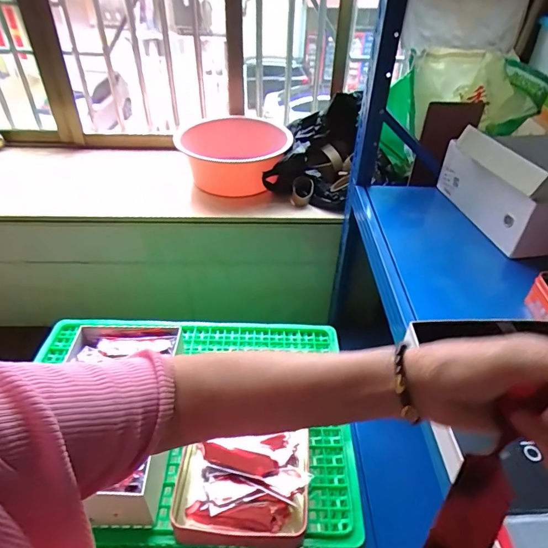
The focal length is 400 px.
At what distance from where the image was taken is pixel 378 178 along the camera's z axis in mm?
1141

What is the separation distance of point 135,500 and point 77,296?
3.496ft

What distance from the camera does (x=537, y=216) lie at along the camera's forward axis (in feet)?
2.40

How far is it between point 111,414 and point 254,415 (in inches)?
4.13

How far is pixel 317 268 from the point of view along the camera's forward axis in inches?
53.97

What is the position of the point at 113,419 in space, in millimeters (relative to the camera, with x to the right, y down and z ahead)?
(-107, 96, 269)

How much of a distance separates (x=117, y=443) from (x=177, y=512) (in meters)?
0.43

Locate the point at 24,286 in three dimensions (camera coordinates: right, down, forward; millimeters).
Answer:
(-879, 44, 1424)

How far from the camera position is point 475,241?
0.95 metres

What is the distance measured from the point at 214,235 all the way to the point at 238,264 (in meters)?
0.17

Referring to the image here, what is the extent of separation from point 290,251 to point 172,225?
1.236ft

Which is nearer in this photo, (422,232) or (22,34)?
(422,232)

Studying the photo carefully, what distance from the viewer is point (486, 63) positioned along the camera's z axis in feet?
3.15

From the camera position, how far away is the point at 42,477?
227 millimetres

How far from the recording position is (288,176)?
1198 mm

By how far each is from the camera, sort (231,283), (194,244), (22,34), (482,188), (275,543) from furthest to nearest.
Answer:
(22,34)
(231,283)
(194,244)
(482,188)
(275,543)

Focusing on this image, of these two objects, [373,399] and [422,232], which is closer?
[373,399]

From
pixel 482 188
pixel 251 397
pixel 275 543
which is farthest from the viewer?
pixel 482 188

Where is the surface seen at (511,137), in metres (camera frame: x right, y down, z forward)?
(0.616, -0.354, 1.049)

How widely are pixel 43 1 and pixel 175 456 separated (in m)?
1.53

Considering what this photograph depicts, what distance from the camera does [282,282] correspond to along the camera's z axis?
1434mm

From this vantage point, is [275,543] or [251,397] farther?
[275,543]

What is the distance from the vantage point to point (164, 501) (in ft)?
2.19
